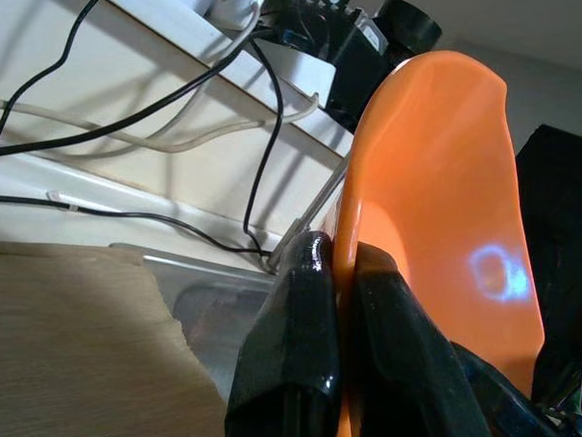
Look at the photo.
Camera-to-point (x=106, y=240) range? Roughly 15.2 inches
Please tell me whether point (x=246, y=99) or point (x=39, y=162) is farther from the camera. Point (x=246, y=99)
At what distance from the camera does point (x=507, y=273) appear? Roughly 8.6 inches
What's the z-distance of point (x=315, y=251) from the camera? Roughly 3.2 inches
i need the depth for point (x=281, y=285) Roughly 2.8 inches
How far is point (x=53, y=110) from me, looking through this camera? Roughly 14.0 inches
